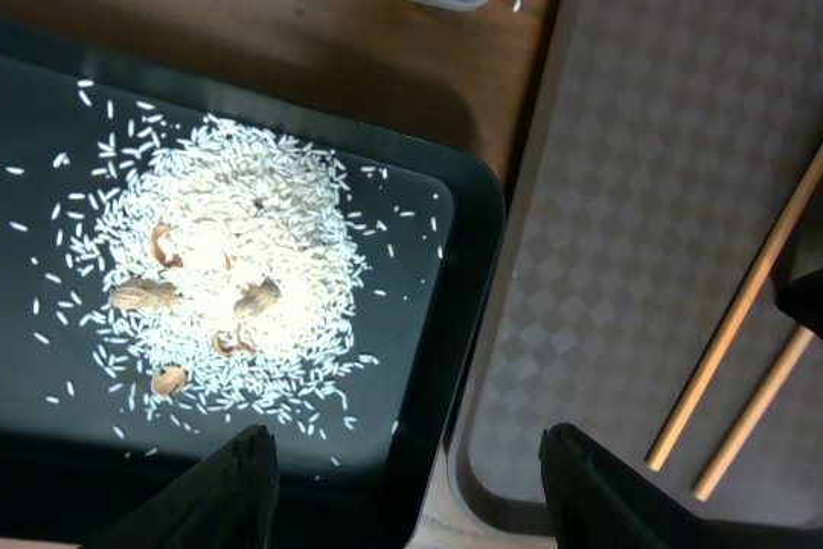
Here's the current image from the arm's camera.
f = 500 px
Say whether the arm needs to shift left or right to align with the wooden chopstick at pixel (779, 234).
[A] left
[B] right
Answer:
B
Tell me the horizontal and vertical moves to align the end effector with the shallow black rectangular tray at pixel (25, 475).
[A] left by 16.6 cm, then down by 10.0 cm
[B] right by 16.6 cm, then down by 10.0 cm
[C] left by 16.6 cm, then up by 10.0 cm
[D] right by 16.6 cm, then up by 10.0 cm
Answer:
A
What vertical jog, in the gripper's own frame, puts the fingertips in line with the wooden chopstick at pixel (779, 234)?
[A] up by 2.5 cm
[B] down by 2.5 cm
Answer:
B
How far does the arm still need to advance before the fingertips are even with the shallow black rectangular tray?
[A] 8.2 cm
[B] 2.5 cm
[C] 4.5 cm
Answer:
A
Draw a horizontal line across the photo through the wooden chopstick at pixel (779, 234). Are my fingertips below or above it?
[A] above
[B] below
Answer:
B
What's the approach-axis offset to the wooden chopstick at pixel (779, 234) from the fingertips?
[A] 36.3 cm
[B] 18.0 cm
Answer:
B
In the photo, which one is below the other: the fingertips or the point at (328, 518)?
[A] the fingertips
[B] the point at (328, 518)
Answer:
B
